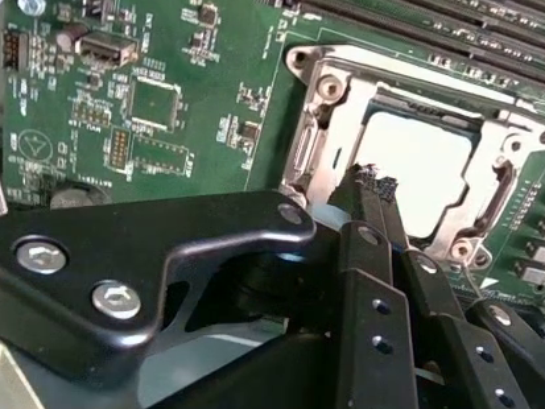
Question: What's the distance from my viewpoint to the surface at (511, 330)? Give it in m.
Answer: 0.107 m

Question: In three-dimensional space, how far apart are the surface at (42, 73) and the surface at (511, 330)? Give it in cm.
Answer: 17.0 cm

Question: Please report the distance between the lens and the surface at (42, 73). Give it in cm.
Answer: 19.0 cm

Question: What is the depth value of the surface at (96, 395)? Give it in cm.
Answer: 7.3 cm

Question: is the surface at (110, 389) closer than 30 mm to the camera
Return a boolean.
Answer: false

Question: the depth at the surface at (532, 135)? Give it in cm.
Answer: 18.1 cm

